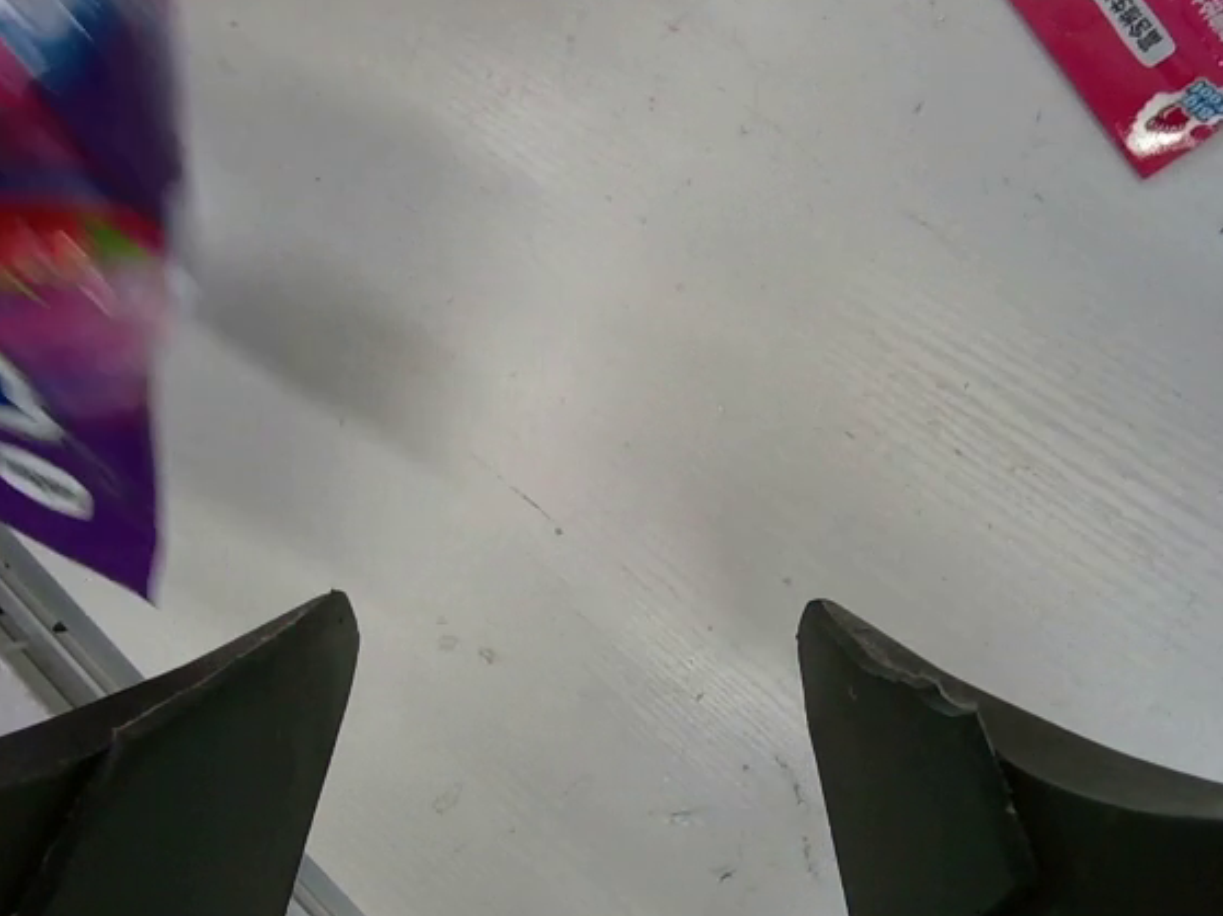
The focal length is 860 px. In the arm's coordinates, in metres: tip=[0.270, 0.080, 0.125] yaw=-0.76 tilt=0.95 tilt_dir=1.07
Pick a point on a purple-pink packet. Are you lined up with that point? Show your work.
Purple-pink packet: at (33, 312)
Going straight down, the gripper lands at: (715, 585)
Offset right in the image ≈ -0.098 m
Offset up in the image ≈ 0.055 m
Image right, in the arm's axes = (cos(yaw), sin(yaw)) = (cos(-0.76), sin(-0.76)) = (0.725, -0.689)
Image up, in the arm's axes = (-sin(yaw), cos(yaw)) = (0.689, 0.725)
Move = offset right × image right + offset up × image up = -0.098 × (0.725, -0.689) + 0.055 × (0.689, 0.725) = (-0.033, 0.107) m
New position = tip + move = (0.270, 0.080) + (-0.033, 0.107) = (0.237, 0.187) m
Length of the move = √((-0.033)² + 0.107²) = 0.112 m
Lined up (within 0.02 m)? 0.112 ≥ 0.02, so no
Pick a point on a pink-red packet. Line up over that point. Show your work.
Pink-red packet: at (1182, 62)
Going straight down, the gripper lands at: (715, 585)
Offset right in the image ≈ 0.119 m
Offset up in the image ≈ 0.133 m
Image right, in the arm's axes = (cos(yaw), sin(yaw)) = (cos(-0.76), sin(-0.76)) = (0.725, -0.689)
Image up, in the arm's axes = (-sin(yaw), cos(yaw)) = (0.689, 0.725)
Move = offset right × image right + offset up × image up = 0.119 × (0.725, -0.689) + 0.133 × (0.689, 0.725) = (0.178, 0.014) m
New position = tip + move = (0.270, 0.080) + (0.178, 0.014) = (0.448, 0.094) m
Length of the move = √(0.178² + 0.014²) = 0.179 m
Lined up to begin with (within 0.02 m)? 0.179 ≥ 0.02, so no
